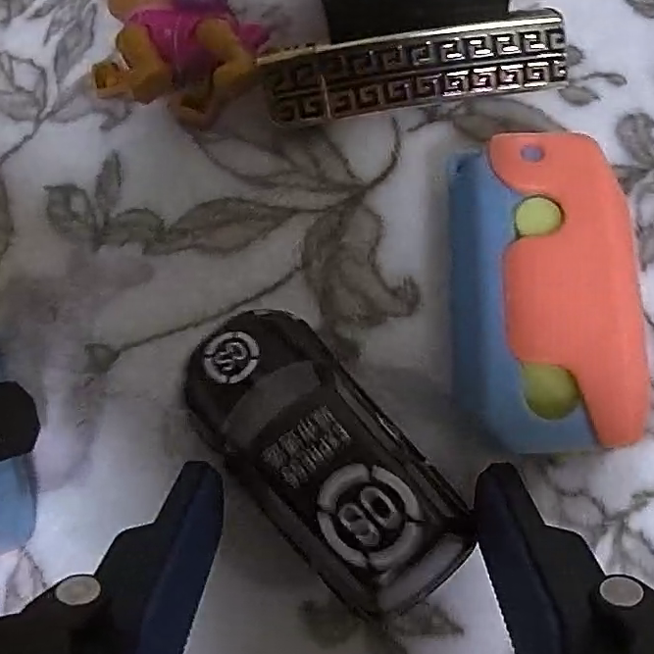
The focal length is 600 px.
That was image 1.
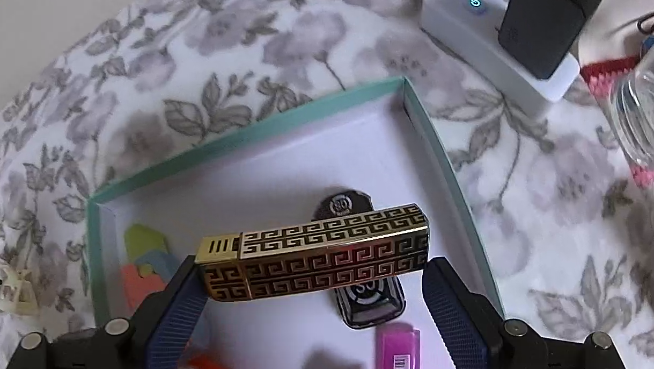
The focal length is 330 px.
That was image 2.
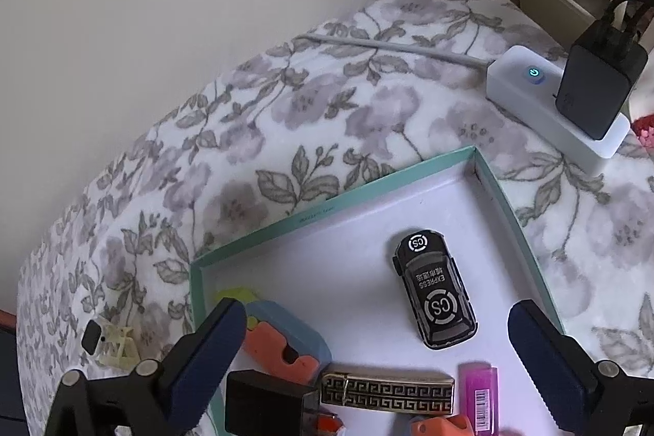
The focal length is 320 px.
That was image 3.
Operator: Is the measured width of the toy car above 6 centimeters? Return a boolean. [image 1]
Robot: false
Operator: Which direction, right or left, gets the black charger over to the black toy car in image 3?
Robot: left
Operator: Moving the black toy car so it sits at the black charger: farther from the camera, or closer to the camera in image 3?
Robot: closer
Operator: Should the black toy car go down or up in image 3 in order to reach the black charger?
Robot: up
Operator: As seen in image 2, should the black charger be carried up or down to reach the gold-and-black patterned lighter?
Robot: down
